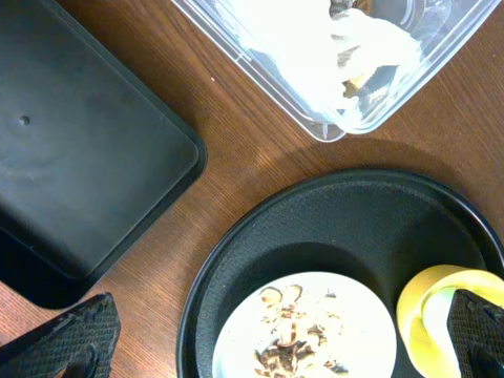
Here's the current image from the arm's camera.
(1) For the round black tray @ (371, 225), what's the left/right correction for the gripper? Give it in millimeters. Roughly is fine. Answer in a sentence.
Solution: My estimate is 86 mm right.
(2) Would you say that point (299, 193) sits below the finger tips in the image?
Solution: No.
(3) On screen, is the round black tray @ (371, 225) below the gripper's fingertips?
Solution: No.
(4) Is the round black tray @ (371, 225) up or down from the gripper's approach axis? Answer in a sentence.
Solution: Move down.
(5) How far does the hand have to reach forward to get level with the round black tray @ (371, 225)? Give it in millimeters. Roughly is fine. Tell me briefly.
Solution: Estimated 226 mm.
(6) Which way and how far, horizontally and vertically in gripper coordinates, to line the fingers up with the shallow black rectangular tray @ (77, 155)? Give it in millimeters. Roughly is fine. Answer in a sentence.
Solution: Shift 181 mm left and 30 mm down.
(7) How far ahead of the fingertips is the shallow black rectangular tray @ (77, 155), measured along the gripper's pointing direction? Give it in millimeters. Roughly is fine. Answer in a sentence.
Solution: That'd be 203 mm.
